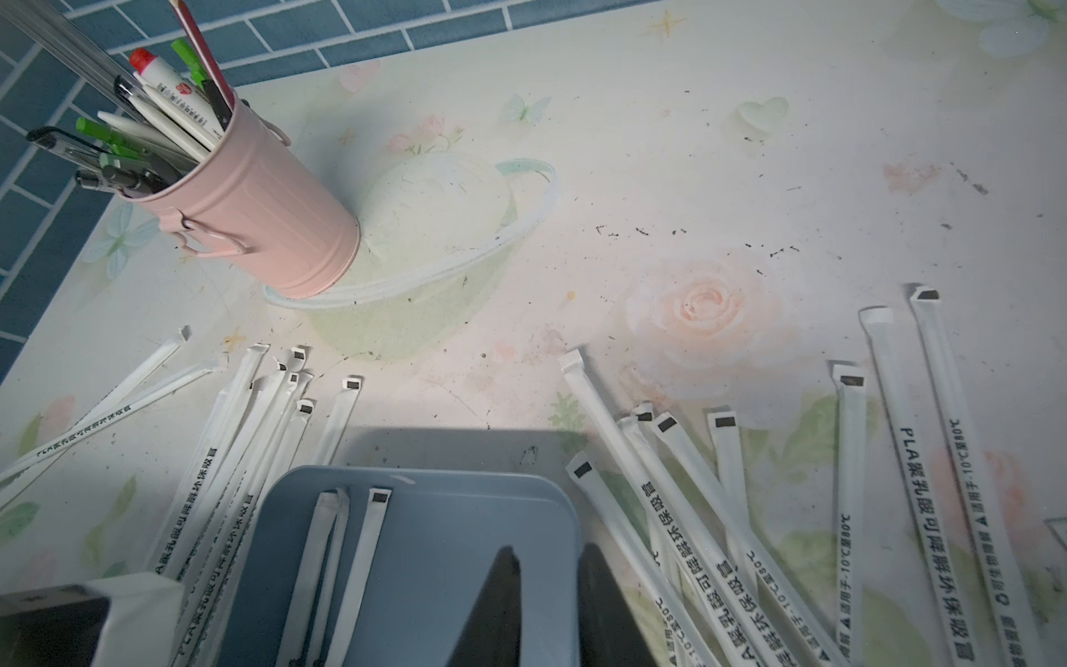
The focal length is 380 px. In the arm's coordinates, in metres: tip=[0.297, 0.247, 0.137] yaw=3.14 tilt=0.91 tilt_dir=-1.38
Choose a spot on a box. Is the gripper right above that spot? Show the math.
Box: pixel (467, 556)
Going straight down, the gripper lands at: (597, 541)
Offset right in the picture ≈ -0.076 m
Offset up in the picture ≈ -0.008 m
Picture right, in the arm's axes = (cos(yaw), sin(yaw)) = (cos(3.14), sin(3.14)) = (-1.000, 0.002)
Picture up, in the arm's axes = (-sin(yaw), cos(yaw)) = (-0.002, -1.000)
Move = offset right × picture right + offset up × picture up = -0.076 × (-1.000, 0.002) + (-0.008) × (-0.002, -1.000) = (0.076, 0.008) m
Goal = tip + move = (0.297, 0.247) + (0.076, 0.008) = (0.373, 0.255) m
Distance to move = √(0.076² + 0.008²) = 0.076 m
Lined up (within 0.02 m)? 0.076 ≥ 0.02, so no
